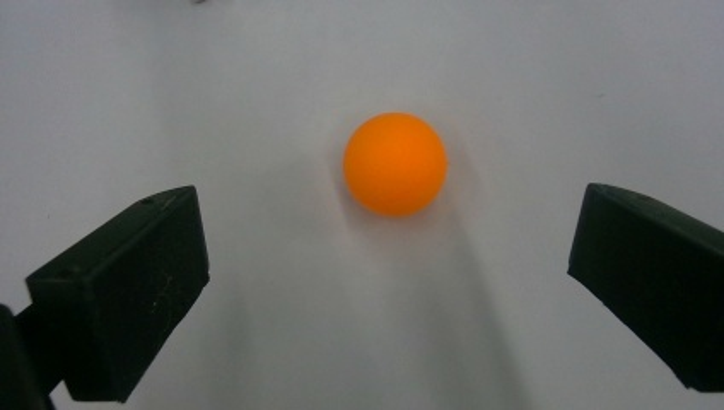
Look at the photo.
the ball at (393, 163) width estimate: 39 mm
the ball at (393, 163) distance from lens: 132 mm
